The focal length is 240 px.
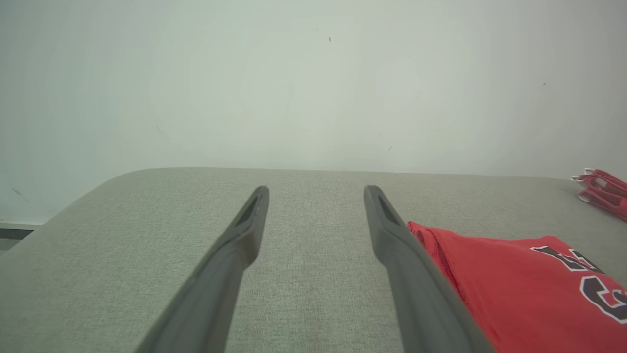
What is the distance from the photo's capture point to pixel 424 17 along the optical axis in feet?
1.70

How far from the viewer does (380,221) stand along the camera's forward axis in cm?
8.6

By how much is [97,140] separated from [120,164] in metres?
0.08

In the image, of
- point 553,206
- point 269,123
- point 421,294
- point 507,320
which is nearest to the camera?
point 421,294

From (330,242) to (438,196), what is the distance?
0.726ft

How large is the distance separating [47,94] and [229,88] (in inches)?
17.24

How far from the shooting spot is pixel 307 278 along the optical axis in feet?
0.77

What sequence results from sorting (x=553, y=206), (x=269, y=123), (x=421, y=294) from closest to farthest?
(x=421, y=294) → (x=553, y=206) → (x=269, y=123)

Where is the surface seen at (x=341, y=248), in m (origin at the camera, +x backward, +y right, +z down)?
(-0.269, 0.032, 0.089)

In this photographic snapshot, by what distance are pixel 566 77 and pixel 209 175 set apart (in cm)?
90.3

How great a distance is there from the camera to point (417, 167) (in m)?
0.67

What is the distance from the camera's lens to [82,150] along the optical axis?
59.3cm

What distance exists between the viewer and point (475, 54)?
0.55m

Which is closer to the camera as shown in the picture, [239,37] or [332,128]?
[239,37]

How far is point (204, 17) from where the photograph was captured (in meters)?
0.49

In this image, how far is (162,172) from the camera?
45.0 centimetres

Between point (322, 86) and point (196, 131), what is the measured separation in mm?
331

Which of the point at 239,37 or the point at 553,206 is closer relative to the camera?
the point at 553,206

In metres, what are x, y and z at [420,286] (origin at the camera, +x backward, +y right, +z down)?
(-0.065, 0.030, 0.032)

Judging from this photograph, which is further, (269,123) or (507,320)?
(269,123)

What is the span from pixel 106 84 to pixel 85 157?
21.2 cm

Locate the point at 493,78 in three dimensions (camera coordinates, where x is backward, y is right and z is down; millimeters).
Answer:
(-579, 450, -229)

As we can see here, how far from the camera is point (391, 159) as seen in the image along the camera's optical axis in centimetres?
65.5
